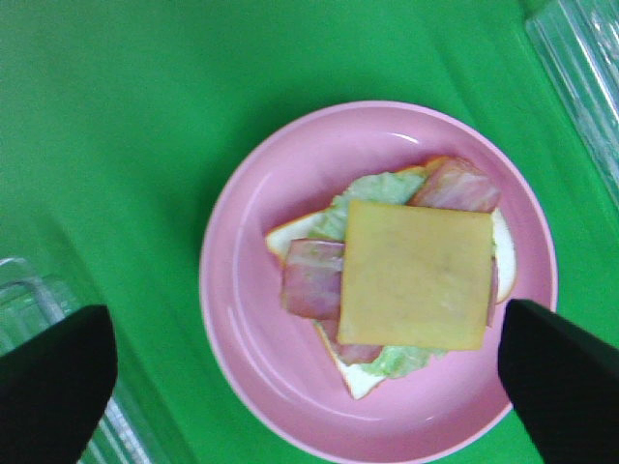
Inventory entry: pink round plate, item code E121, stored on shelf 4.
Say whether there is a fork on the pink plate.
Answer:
No, there's no fork.
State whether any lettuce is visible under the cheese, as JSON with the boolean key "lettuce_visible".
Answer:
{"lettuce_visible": true}
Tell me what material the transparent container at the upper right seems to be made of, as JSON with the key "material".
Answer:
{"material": "clear plastic"}
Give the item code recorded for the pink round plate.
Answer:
The item code for the pink round plate is E121.
The surface at (294, 433) vs the surface at (566, 67), which is nearer the lens?
Answer:
surface at (294, 433)
Need the closer of the yellow cheese square at (415, 274) and the surface at (498, 136) to the camera.
Answer:
yellow cheese square at (415, 274)
